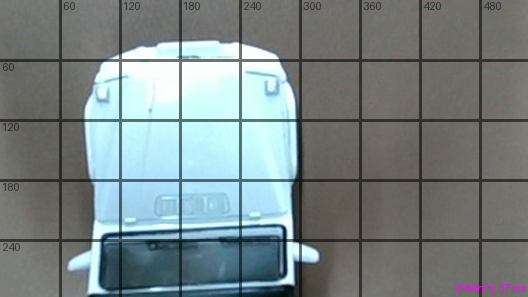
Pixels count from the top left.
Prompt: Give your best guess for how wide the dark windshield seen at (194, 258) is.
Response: 1.2 centimeters

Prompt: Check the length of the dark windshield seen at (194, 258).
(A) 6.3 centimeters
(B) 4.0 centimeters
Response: (B)

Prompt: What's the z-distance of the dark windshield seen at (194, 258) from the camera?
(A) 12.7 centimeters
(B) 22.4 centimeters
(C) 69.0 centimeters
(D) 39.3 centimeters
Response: (A)

